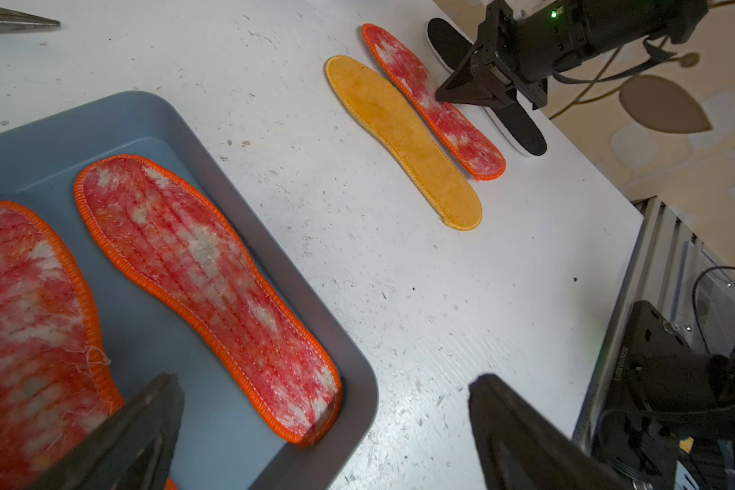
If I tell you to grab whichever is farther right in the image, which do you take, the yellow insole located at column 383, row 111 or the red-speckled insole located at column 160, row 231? The yellow insole
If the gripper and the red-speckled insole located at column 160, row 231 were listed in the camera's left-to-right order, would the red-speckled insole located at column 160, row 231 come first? Yes
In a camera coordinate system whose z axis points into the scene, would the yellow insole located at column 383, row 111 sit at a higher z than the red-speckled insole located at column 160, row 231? Yes
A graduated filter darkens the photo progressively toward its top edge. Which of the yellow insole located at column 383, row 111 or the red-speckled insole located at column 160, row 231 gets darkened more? The yellow insole
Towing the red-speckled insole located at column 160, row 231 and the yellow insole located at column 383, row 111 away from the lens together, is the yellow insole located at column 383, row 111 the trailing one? No
